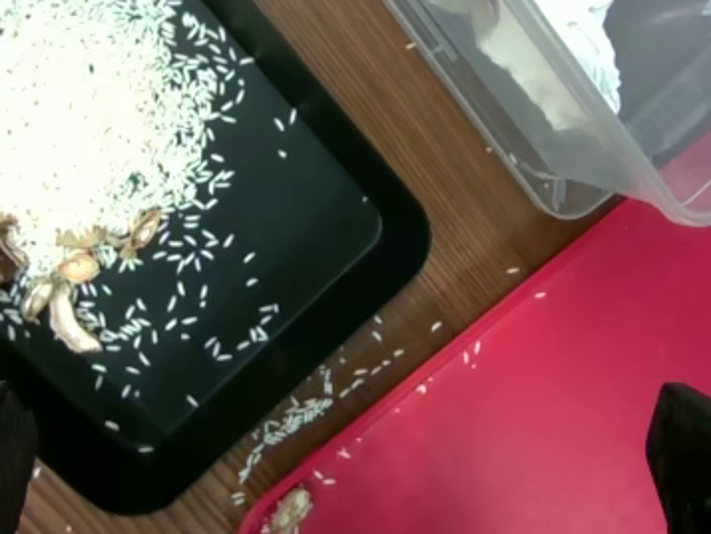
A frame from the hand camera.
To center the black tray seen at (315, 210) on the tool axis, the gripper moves 0.012 meters to the left and 0.075 meters down.
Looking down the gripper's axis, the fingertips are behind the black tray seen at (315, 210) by 0.207 meters.
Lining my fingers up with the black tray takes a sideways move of 0.012 meters to the left.
